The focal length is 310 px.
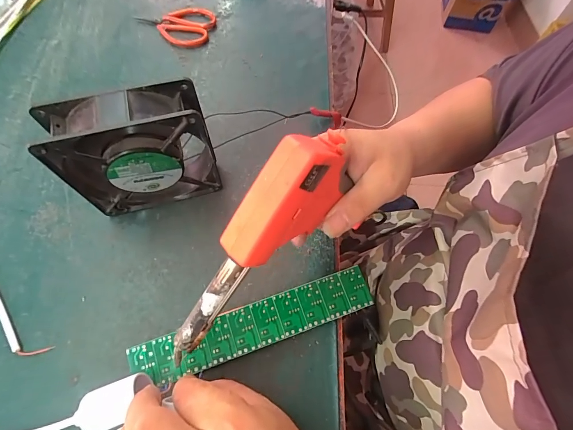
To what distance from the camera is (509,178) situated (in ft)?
0.718

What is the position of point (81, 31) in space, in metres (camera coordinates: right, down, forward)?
(-0.298, -0.267, 0.456)

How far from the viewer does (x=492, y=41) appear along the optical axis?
1584 millimetres

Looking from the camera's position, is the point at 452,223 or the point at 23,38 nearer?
the point at 452,223

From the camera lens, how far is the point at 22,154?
0.354 meters

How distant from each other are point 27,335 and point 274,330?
0.212 meters

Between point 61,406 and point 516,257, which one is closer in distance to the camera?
point 516,257

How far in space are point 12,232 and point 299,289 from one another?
0.954 ft

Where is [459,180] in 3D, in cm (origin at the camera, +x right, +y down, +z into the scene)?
(15.0, -3.0, 27.3)

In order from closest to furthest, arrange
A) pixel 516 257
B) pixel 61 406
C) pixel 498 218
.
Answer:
pixel 516 257, pixel 498 218, pixel 61 406

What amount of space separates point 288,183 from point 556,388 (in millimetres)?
190

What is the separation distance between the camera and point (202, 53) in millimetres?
436

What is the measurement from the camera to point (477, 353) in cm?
17.8

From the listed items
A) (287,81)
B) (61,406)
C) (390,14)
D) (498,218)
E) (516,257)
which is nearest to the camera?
(516,257)

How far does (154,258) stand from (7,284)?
0.435ft

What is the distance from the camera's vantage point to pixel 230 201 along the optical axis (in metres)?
0.335

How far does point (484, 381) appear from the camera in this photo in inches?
6.84

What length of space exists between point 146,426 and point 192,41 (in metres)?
0.448

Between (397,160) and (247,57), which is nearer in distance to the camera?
(397,160)

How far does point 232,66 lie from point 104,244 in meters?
0.277

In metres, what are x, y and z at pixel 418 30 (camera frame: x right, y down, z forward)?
(0.620, -0.872, 1.480)

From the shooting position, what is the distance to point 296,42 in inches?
17.44

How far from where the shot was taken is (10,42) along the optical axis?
1.454ft
